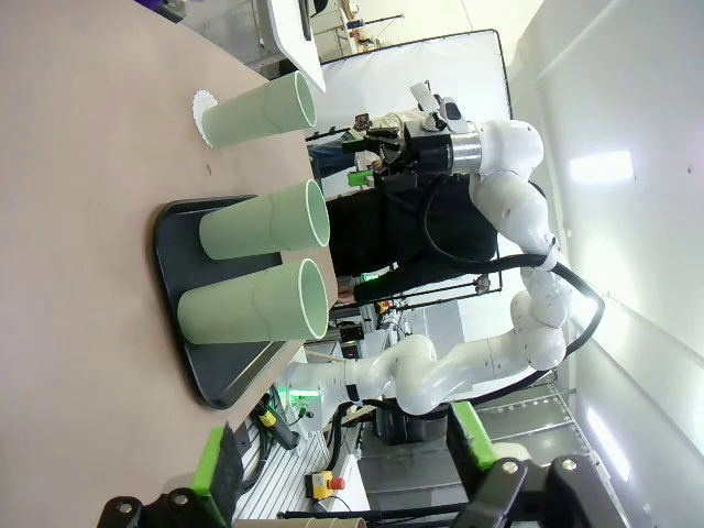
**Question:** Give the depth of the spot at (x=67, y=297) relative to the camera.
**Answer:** ~27.3 centimeters

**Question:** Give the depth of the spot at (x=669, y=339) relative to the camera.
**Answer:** ~209.2 centimeters

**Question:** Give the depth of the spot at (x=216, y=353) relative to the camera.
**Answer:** ~49.0 centimeters

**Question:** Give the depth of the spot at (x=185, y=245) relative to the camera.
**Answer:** ~46.0 centimeters

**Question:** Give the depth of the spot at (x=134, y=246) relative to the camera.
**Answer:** ~37.1 centimeters

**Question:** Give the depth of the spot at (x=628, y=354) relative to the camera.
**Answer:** ~261.5 centimeters

